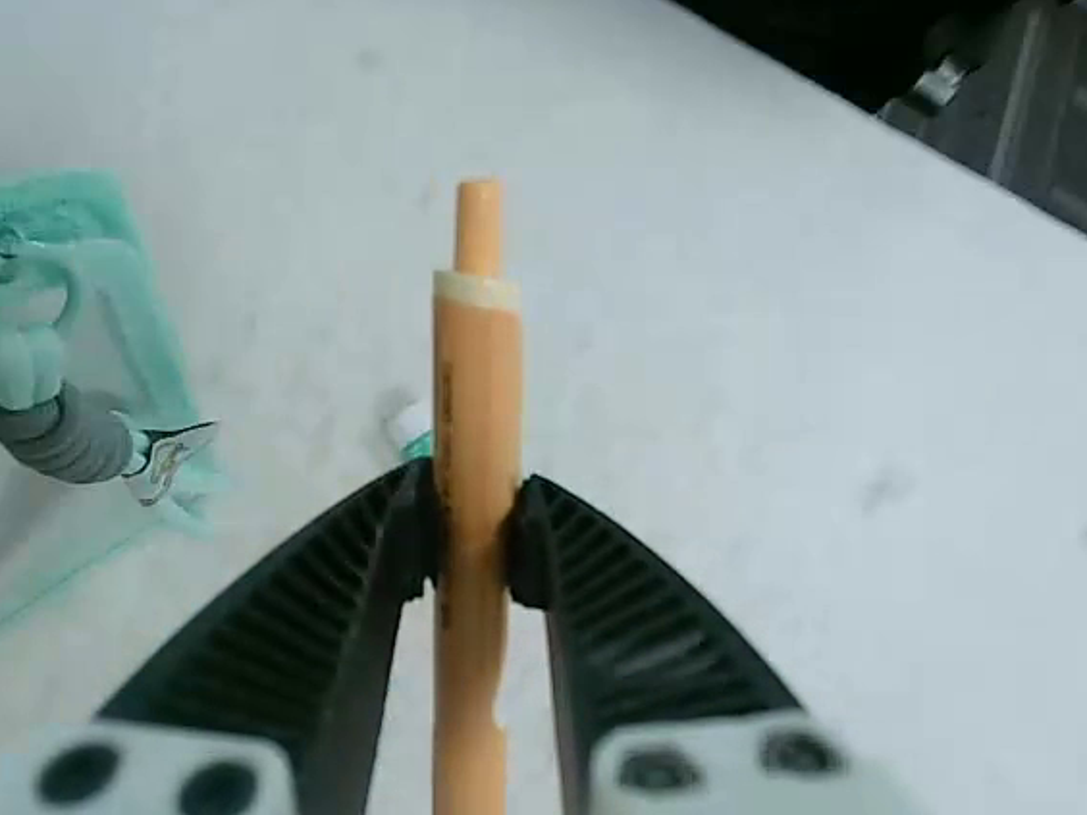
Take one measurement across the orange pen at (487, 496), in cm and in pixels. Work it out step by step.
Real span ≈ 1.2 cm
Opposite edges: (440, 496), (515, 496)
Span in the image = 515 − 440 = 75 px
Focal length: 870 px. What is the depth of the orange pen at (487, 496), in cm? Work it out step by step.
Depth = focal length × real span / span in the image = 870 × 1.2 / 75 = 13.9 cm
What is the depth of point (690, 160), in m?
0.484
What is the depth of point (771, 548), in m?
0.431
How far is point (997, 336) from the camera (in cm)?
52.0
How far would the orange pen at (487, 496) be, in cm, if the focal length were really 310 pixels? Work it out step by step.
Depth = focal length × real span / span in the image = 310 × 1.2 / 75 = 5.0 cm
